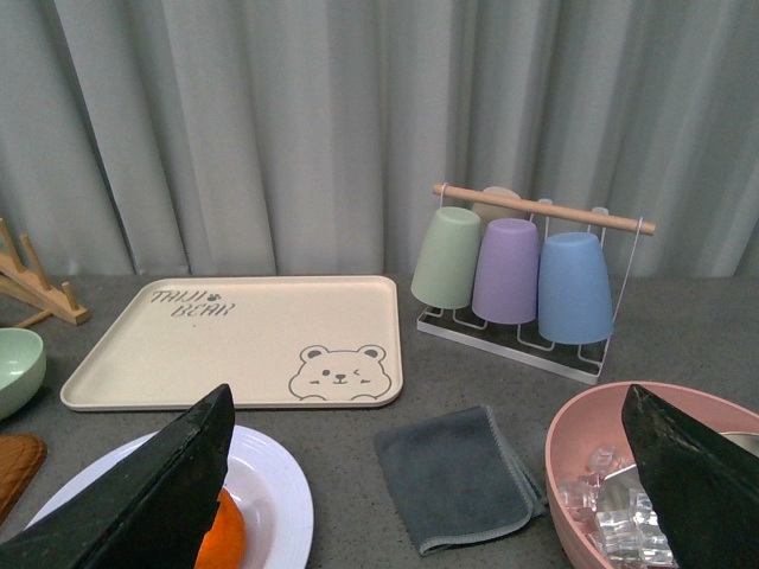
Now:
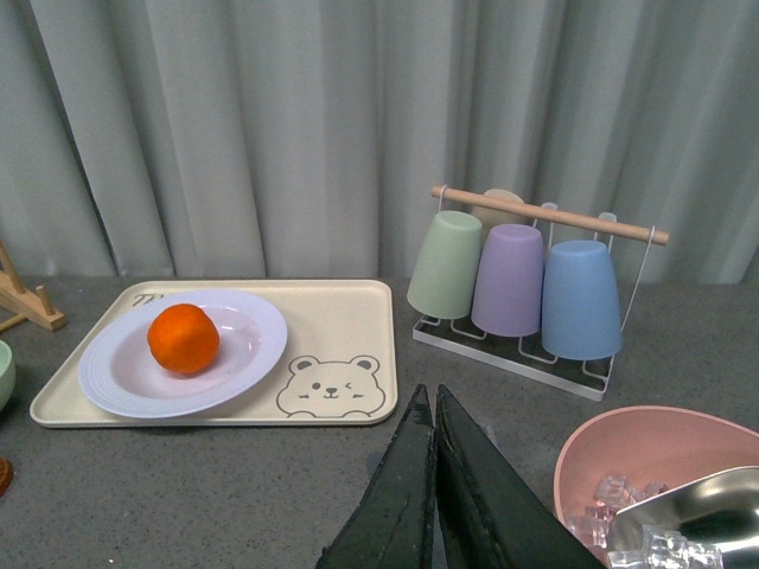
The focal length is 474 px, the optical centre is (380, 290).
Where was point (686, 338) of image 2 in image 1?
[678, 327]
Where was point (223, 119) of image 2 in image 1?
[236, 123]
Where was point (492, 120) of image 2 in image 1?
[491, 121]
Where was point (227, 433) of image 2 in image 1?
[243, 415]
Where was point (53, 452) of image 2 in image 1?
[83, 433]
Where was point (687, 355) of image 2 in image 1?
[679, 342]
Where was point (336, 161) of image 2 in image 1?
[342, 162]
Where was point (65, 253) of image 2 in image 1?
[86, 252]
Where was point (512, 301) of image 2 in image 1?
[510, 291]
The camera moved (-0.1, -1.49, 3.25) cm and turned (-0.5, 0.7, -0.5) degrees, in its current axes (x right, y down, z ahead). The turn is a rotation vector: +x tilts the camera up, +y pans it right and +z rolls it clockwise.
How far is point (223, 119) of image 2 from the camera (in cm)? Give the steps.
Match in image 1: (236, 123)
Lens distortion: small
Corrected for the turn = (236, 123) rotated by (0.5, -0.7, 0.5) degrees = (231, 116)
Parallax in x = 231 - 223 = 8 px, too small to triangulate
Depth by eye: about 61.0 cm
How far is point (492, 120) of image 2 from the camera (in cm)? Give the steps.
Match in image 1: (491, 121)
Lens distortion: small
Corrected for the turn = (491, 121) rotated by (0.5, -0.7, 0.5) degrees = (487, 118)
Parallax in x = 487 - 492 = -5 px, too small to triangulate
Depth by eye: about 64.9 cm
